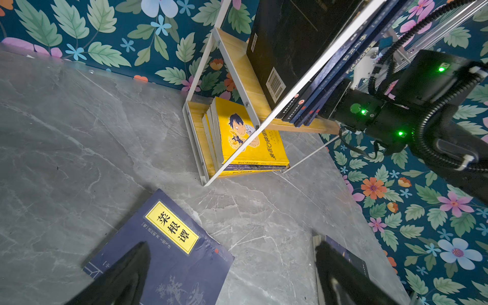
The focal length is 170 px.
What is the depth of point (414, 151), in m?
0.256
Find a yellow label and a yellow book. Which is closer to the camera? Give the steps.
Yellow label: pixel (160, 215), depth ≈ 28.2 cm
Yellow book: pixel (232, 128), depth ≈ 38.6 cm
Comparison: 28.2 < 38.6
Closer: yellow label
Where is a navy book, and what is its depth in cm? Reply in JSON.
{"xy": [190, 261], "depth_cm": 28.1}
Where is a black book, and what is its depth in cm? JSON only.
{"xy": [295, 28], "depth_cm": 20.3}
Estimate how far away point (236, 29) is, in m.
0.421
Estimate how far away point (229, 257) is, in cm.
31.3
